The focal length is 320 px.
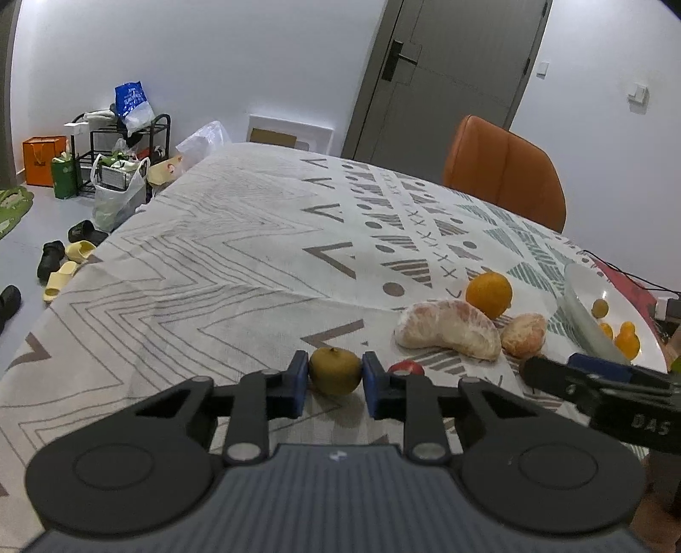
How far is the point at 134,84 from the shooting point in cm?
121.1

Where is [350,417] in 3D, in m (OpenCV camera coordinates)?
(0.006, 0.070, 0.155)

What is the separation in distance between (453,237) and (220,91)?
162.2 centimetres

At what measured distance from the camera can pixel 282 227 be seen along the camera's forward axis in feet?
0.918

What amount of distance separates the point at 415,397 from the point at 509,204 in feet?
3.058

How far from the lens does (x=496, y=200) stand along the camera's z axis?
32.45 inches

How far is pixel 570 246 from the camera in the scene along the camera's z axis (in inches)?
20.17

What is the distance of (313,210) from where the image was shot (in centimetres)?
32.3

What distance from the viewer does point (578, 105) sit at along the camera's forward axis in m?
0.967

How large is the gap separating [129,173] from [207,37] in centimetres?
83.1

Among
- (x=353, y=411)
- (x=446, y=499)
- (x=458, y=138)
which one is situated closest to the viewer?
(x=446, y=499)

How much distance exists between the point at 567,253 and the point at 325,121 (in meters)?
1.435

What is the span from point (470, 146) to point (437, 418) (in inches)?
31.10

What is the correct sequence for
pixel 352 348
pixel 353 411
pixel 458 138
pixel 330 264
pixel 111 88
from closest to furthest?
pixel 353 411
pixel 352 348
pixel 330 264
pixel 458 138
pixel 111 88

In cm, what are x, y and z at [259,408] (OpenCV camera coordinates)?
(-2.1, 3.3, 7.8)

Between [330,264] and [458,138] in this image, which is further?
[458,138]

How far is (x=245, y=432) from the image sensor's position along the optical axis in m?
0.066

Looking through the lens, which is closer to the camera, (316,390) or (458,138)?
(316,390)

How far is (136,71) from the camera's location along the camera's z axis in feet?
4.034

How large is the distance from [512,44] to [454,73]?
1.474 feet

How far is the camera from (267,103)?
1467 millimetres

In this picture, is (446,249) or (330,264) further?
(446,249)

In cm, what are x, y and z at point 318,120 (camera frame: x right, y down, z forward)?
(-10.3, -88.1, 154.2)
